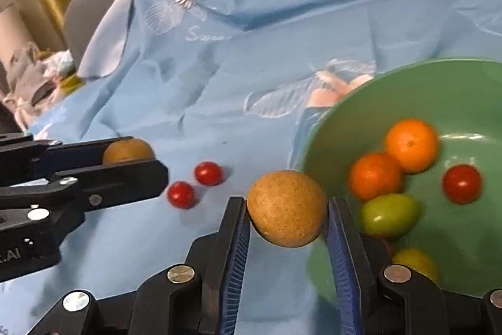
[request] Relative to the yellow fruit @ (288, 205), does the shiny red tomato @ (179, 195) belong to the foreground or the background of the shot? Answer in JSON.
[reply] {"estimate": "the background"}
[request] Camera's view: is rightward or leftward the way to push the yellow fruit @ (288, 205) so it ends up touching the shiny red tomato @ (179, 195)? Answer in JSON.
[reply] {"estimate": "leftward"}
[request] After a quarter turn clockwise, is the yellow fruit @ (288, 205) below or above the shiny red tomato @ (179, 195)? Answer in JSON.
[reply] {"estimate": "below"}
